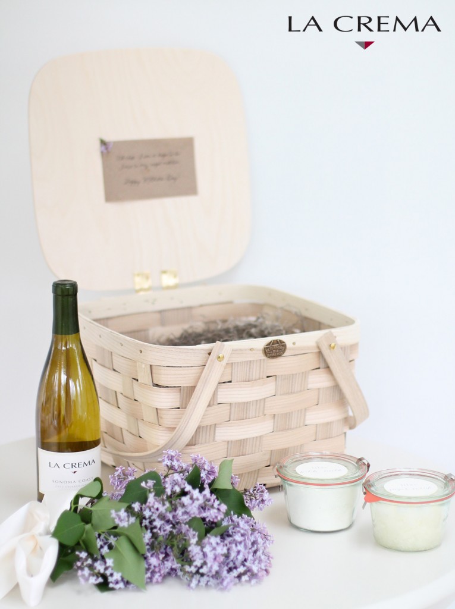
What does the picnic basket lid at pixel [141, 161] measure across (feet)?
1.1 feet

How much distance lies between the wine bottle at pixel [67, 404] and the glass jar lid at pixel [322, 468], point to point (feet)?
1.1 feet

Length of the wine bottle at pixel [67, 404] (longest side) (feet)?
0.8 feet

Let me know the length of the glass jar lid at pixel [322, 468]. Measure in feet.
0.4 feet

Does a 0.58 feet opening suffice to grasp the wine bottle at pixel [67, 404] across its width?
yes

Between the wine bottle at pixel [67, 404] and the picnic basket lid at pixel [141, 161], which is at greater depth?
the picnic basket lid

